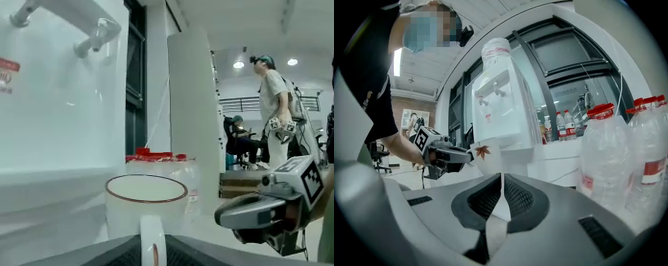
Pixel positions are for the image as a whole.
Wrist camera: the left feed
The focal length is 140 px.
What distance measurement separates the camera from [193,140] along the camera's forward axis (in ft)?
4.358

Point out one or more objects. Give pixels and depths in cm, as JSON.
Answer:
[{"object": "handle", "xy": [150, 250], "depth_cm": 7.8}]

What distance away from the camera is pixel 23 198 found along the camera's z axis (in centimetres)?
9.0

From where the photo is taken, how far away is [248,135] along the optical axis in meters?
2.985

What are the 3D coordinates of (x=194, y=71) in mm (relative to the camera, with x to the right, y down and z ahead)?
(276, -627, 1461)

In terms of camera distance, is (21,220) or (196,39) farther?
(196,39)

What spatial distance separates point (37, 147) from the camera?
0.479 ft

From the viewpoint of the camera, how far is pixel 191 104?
1.403 meters

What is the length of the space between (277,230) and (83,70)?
42.8cm

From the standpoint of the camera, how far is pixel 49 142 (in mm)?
162

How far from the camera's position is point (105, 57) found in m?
0.283

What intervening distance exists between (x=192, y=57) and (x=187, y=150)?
98.5cm

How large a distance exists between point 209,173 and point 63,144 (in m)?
1.212

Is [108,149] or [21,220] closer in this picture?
[21,220]

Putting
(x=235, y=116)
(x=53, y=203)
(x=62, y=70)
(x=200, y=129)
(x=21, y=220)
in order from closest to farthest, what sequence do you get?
1. (x=21, y=220)
2. (x=53, y=203)
3. (x=62, y=70)
4. (x=200, y=129)
5. (x=235, y=116)

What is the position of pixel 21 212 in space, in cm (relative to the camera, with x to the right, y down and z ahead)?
(-14.8, 7.3, 8.9)

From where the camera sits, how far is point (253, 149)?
2.598 m

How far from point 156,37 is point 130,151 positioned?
1444mm
